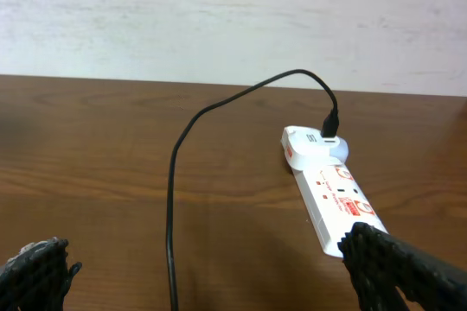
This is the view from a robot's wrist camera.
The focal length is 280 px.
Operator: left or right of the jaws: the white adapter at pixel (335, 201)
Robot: right
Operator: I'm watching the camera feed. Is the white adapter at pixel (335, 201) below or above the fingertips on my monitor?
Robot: above
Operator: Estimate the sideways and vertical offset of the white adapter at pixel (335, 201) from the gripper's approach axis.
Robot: 14.1 centimetres right / 9.1 centimetres down
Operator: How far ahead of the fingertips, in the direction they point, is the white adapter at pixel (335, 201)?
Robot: around 16.8 centimetres
